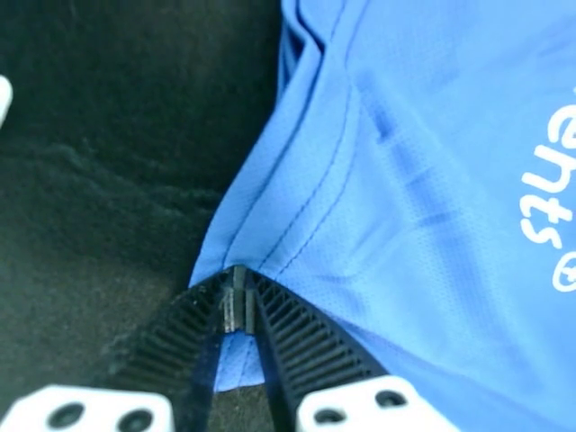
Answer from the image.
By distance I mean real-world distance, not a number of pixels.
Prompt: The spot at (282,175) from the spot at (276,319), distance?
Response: about 50 mm

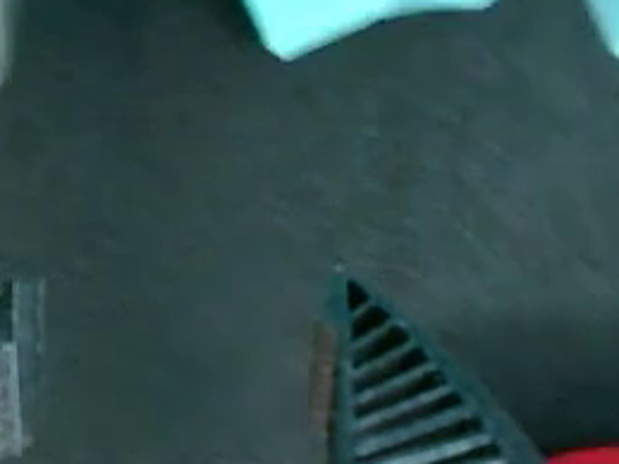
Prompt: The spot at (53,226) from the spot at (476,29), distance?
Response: about 89 mm

